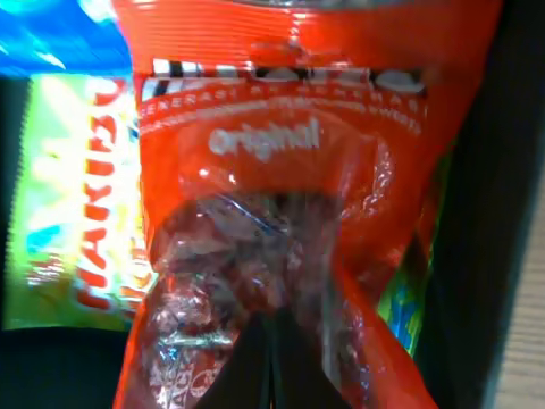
### Need the farther of the red packet seen at (292, 170) and the Haribo packet seen at (66, 228) from the camera.
Haribo packet

### Is the point at (85, 115) farther from the camera than the point at (367, 228)? Yes or no?
yes

### am i right that the point at (399, 198) is further from camera than the point at (541, 197)
Yes or no?
no

### How far does the point at (346, 125) lie from the point of view of this shot, in centimeters? Roughly is fine.
12

### Under 6 cm from the camera, the point at (265, 117)? Yes or no?
no

### Distance of the point at (191, 172) from camera < 6 cm? Yes or no?
no

